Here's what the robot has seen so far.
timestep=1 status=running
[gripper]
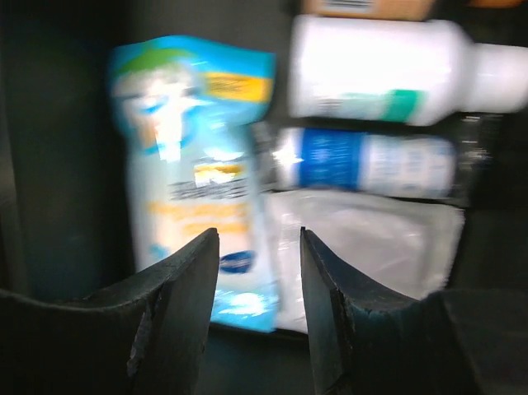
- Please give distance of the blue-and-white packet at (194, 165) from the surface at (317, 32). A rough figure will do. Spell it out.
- Nine centimetres.
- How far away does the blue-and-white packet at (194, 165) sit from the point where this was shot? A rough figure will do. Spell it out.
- Eighteen centimetres.
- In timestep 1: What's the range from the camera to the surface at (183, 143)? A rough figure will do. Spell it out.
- Eighteen centimetres.
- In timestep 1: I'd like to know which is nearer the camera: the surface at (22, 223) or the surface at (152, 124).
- The surface at (22, 223).
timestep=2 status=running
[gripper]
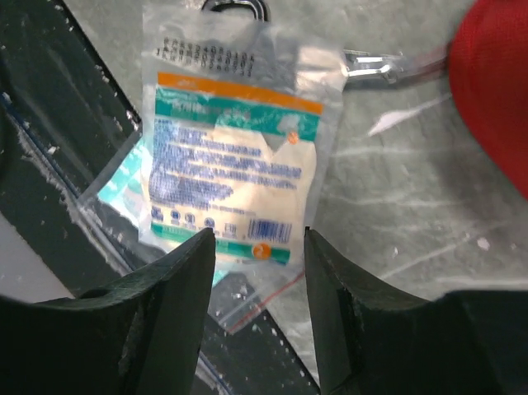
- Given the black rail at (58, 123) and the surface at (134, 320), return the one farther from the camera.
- The black rail at (58, 123).
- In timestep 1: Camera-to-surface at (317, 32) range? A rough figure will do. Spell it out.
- Fourteen centimetres.
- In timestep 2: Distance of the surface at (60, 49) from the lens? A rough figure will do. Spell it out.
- Seventeen centimetres.
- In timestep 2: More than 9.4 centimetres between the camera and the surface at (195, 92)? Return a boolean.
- True
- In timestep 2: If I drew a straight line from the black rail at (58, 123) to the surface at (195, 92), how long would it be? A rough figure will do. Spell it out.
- Nine centimetres.
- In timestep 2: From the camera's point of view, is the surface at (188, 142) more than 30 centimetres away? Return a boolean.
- False
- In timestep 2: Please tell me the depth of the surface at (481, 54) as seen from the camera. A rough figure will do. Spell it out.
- Eleven centimetres.
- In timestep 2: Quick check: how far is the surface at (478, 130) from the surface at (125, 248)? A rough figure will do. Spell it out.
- Twenty centimetres.
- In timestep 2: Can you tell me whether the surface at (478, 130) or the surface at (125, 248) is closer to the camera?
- The surface at (478, 130).
